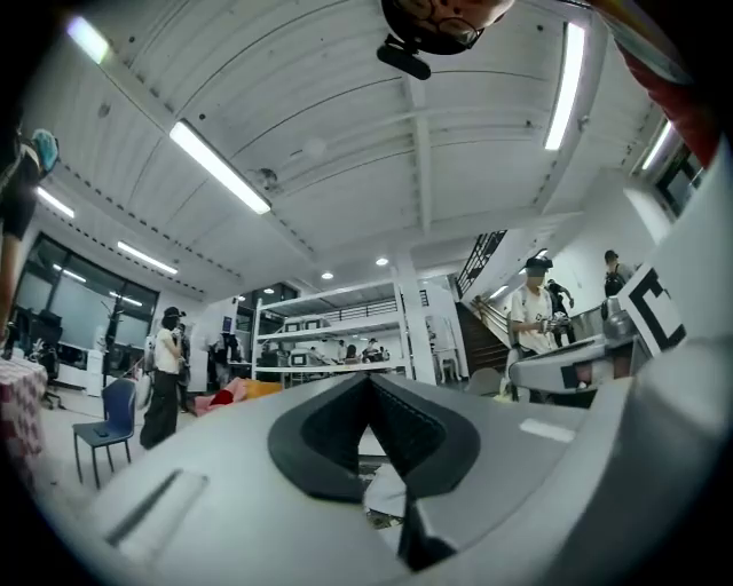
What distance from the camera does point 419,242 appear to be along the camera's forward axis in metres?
2.594

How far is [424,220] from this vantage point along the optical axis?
227.7 centimetres

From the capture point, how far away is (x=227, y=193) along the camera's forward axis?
1640mm

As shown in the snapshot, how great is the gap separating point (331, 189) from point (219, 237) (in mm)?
2042

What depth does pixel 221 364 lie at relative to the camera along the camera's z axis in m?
3.831

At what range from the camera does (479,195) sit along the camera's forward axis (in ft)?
6.709

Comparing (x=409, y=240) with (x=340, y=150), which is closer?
(x=340, y=150)

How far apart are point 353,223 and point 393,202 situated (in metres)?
0.678

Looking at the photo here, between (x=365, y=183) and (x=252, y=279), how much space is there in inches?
125.44

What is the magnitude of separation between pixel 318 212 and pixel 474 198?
224.9cm

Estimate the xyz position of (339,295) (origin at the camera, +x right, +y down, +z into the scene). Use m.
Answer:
(-0.336, 0.097, 2.153)

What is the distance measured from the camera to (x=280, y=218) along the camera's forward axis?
2.182 metres

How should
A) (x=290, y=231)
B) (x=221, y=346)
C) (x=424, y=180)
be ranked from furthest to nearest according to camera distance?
(x=221, y=346) → (x=290, y=231) → (x=424, y=180)

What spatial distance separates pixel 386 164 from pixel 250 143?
56.56 inches

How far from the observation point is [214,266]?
2905 millimetres

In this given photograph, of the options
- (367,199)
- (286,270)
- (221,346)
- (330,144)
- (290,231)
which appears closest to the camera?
(330,144)

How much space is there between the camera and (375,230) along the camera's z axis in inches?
106.31

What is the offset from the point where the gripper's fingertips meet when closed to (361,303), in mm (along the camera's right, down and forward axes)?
(-81, 182, 2456)

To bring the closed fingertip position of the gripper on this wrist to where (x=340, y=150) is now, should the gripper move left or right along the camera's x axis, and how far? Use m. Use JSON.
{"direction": "left", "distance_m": 0.266}

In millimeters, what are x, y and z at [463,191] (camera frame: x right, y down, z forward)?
(1335, -1332, 2011)

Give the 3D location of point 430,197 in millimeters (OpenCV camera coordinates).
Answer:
(782, -1116, 1904)

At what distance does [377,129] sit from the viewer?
1.301m

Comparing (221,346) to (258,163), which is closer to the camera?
(258,163)

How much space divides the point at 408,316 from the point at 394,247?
1.109 metres

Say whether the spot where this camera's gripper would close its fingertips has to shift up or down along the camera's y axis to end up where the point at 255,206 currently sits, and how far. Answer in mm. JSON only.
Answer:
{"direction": "up", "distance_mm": 901}

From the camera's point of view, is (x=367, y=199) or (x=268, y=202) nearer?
(x=268, y=202)

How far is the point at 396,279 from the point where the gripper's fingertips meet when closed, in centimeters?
179.8
